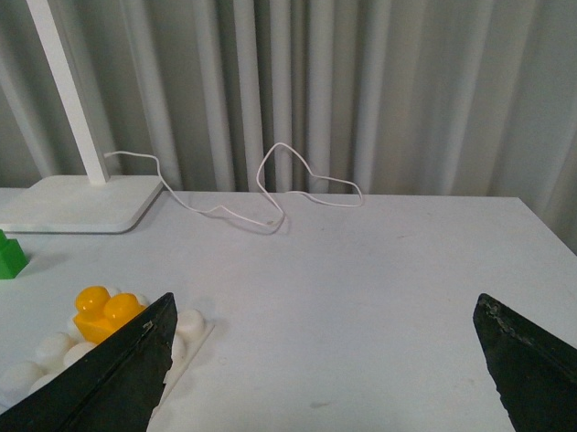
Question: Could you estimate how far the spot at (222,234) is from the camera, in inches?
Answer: 19.5 in

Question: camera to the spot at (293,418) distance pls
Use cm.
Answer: 27.4 cm

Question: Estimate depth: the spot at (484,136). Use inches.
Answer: 22.7 in

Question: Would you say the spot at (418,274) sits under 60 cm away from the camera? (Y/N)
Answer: Y

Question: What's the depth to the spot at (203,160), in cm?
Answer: 64.2 cm

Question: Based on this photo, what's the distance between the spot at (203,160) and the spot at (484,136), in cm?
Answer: 46.6 cm

